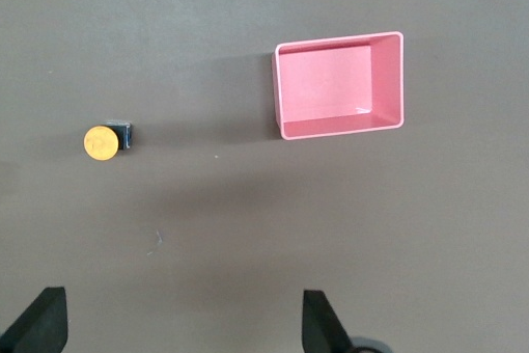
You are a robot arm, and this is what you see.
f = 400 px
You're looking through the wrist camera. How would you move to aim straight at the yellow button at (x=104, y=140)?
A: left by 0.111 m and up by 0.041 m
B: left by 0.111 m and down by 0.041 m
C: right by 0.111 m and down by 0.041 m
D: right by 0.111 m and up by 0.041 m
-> A
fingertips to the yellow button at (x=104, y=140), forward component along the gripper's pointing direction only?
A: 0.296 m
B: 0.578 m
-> A
